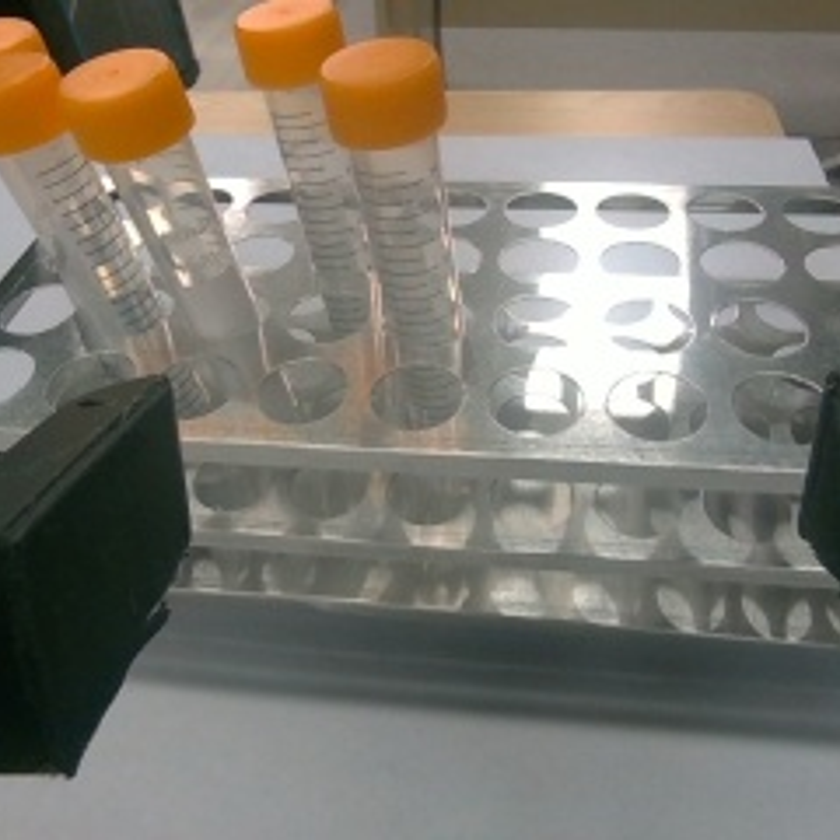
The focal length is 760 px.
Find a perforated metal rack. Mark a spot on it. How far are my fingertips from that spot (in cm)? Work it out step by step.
Where the fingertips would meet: pixel (500, 464), depth ≈ 11.2 cm
Perforated metal rack: pixel (603, 463), depth ≈ 13.9 cm
Forward = object depth - fingertip depth = 13.9 - 11.2 = 2.7 cm
Right of the fingertips ≈ 2.1 cm
Down from the fingertips ≈ 0.2 cm
Total distance = sqrt(forward^2 + right^2 + down^2) = sqrt(2.7^2 + 2.1^2 + 0.2^2) = 3.4 cm
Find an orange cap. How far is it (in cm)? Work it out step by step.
Position in the image: (383, 75)
Opposite edges: (327, 100), (442, 87)
Size in the image = sqrt((442 - 327)^2 + (100 - 87)^2) = 116 px
True size ≈ 1.9 cm
Depth = focal length * true size / size in the image = 760 * 1.9 / 116 = 12.4 cm
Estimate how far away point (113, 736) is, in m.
0.182
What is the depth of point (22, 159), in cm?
13.9
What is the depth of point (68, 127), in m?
0.132
